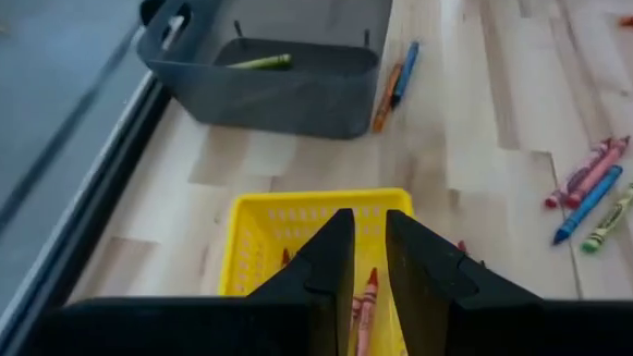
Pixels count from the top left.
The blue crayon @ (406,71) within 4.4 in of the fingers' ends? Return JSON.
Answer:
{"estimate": false}
